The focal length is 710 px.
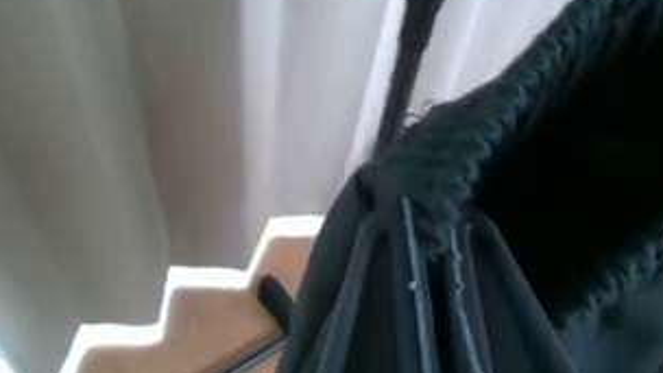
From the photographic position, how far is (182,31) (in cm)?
77.3

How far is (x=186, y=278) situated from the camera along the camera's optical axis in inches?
47.96

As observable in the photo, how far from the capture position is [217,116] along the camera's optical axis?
0.900 meters

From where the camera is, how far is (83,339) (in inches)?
45.56

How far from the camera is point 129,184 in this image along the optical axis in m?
0.914

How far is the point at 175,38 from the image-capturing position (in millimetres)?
774

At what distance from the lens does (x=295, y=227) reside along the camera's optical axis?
1.256 m

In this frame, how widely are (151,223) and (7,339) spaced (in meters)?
0.243

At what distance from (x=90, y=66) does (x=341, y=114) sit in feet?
1.237

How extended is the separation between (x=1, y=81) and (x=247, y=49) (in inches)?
10.24

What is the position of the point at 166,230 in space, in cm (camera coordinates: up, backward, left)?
(-6.7, -106.2, 24.2)

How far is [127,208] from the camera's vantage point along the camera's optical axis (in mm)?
944

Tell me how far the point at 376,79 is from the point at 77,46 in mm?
427

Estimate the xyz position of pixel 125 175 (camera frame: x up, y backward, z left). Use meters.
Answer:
(0.011, -0.895, 0.253)

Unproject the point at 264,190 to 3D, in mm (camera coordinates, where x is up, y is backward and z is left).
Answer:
(-9, -1082, 98)

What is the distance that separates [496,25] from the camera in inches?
38.30

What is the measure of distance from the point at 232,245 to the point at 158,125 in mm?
335

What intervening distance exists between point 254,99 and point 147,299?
414mm
